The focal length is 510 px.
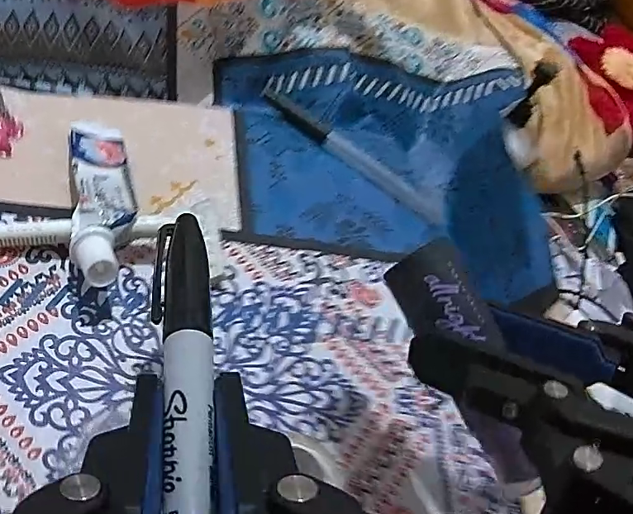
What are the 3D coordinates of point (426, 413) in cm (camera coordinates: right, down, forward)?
(5.2, 6.9, 22.0)

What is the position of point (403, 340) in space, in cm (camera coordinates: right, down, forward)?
(4.2, 3.9, 23.8)

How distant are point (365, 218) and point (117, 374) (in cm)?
15.7

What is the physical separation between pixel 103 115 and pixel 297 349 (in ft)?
0.52

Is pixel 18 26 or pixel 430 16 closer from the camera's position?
pixel 18 26

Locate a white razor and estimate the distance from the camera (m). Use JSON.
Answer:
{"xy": [24, 236], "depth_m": 0.183}

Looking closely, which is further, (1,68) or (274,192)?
(1,68)

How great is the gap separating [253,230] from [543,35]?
1.853 ft

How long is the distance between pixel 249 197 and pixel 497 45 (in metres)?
0.39

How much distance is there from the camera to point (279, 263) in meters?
0.23

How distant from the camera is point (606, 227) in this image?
0.64 metres

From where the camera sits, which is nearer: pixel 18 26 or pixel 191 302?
pixel 191 302

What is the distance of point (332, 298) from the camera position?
0.768ft

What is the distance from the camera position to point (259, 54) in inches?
13.52

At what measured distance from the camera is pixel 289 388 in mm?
199

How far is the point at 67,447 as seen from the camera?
15.0cm

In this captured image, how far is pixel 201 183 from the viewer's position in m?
0.24

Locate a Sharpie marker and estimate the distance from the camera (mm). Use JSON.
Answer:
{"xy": [187, 473], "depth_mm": 90}

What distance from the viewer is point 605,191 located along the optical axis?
0.71 metres

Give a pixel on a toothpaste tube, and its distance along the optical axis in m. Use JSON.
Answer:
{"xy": [100, 171], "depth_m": 0.205}
